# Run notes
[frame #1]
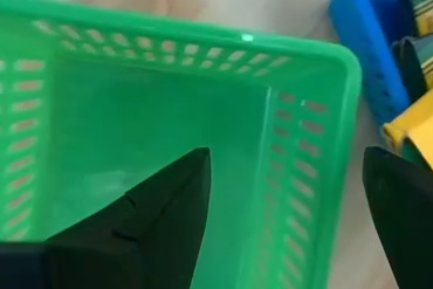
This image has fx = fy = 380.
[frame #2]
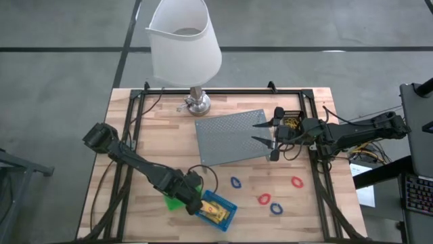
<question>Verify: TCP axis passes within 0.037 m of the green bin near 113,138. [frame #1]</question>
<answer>no</answer>
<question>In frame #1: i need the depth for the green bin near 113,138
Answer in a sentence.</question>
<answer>The distance from the camera to the green bin near 113,138 comes out to 0.15 m.</answer>
